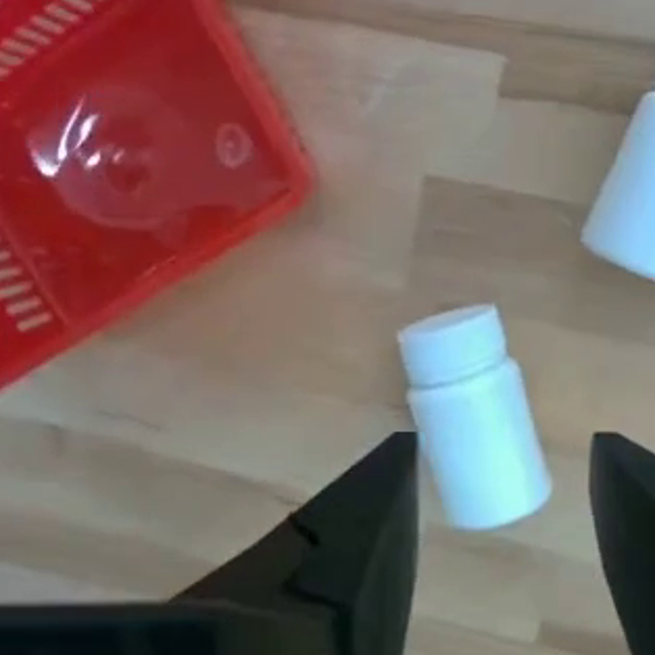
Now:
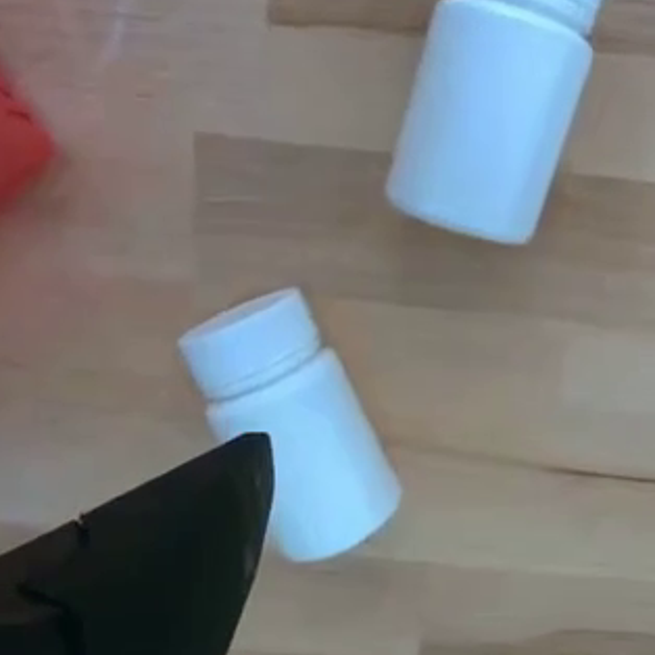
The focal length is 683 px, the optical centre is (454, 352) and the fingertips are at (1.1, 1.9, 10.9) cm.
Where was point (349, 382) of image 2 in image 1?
[523, 388]
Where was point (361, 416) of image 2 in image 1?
[529, 417]
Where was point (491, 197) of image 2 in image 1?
out of view
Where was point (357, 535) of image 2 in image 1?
[511, 516]
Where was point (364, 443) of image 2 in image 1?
[528, 439]
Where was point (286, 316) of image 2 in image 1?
[486, 326]
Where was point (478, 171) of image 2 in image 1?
out of view
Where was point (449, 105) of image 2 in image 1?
[647, 176]
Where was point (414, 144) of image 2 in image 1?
[611, 203]
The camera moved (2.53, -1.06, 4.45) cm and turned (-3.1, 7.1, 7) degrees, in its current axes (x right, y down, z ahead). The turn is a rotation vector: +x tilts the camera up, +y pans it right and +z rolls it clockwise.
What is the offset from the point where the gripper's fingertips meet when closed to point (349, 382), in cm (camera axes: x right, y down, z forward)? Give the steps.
In image 1: (523, 388)
Lens distortion: small
Corrected for the turn = (523, 388) rotated by (3.1, -7.1, -7) degrees = (440, 347)
Shift in x = 440 - 349 = 91 px
Pixels from centre = 440 - 454 = -14 px
Depth = (focal length * move right - pixels from centre * move ahead) / shift = (683 * 2.53 - (-14) * 4.45) / 91 = (1727.99 - (-62.3)) / 91 = 1790.29 / 91 = 19.7 cm
Right of the camera = (x - centre x) * depth / focal length = (349 - 454) * 19.7 / 683 = -3.0 cm
Down from the camera = (y - centre y) * depth / focal length = (382 - 352) * 19.7 / 683 = 0.9 cm
From the fingertips = (right, down, depth) - fingertips = (-3.0, 0.9, 19.7) - (1.1, 1.9, 10.9) = (-4.1, -1.0, 8.8) cm
Would the fingertips close on that exact spot? no
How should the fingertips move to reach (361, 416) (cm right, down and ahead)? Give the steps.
In image 1: (529, 417)
Lens distortion: small
Corrected for the turn = (529, 417) rotated by (3.1, -7.1, -7) degrees = (449, 375)
Shift in x = 449 - 361 = 88 px
Pixels from centre = 449 - 454 = -5 px
Depth = (focal length * move right - pixels from centre * move ahead) / shift = (683 * 2.53 - (-5) * 4.45) / 88 = (1727.99 - (-22.25)) / 88 = 1750.24 / 88 = 19.9 cm
Right of the camera = (x - centre x) * depth / focal length = (361 - 454) * 19.9 / 683 = -2.7 cm
Down from the camera = (y - centre y) * depth / focal length = (416 - 352) * 19.9 / 683 = 1.9 cm
From the fingertips = (right, down, depth) - fingertips = (-2.7, 1.9, 19.9) - (1.1, 1.9, 10.9) = (-3.8, 0.0, 9.0) cm
Would the fingertips close on that exact spot? no
